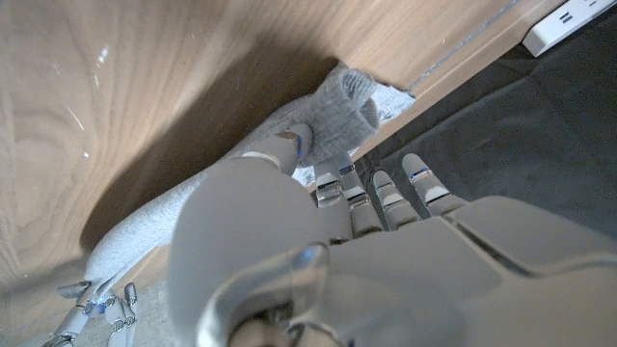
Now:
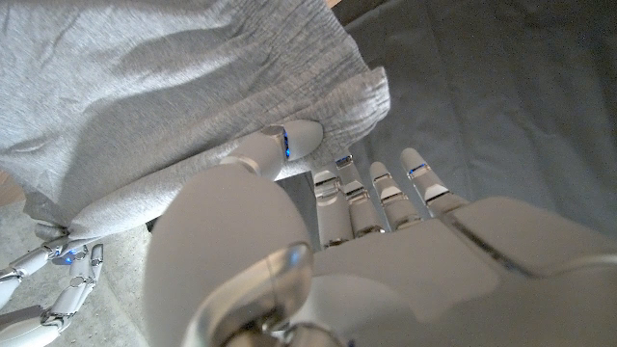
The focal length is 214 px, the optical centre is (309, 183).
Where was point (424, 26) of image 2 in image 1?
[544, 107]
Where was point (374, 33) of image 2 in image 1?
[482, 120]
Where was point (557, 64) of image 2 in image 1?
out of view
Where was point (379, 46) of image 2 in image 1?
[490, 131]
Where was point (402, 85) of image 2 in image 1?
[527, 163]
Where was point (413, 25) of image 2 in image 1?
[528, 108]
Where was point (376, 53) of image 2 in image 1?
[488, 137]
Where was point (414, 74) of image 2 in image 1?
[540, 152]
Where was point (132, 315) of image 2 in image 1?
out of view
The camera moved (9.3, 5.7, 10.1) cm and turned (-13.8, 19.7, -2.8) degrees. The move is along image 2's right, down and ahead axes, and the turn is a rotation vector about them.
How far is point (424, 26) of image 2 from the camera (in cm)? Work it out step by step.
Match in image 1: (544, 107)
Lens distortion: small, but non-square pixels can throw off triangulation
Depth ≈ 47.2 cm
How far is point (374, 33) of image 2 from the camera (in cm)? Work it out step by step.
Match in image 1: (482, 120)
Lens distortion: small, but non-square pixels can throw off triangulation
Depth ≈ 50.4 cm
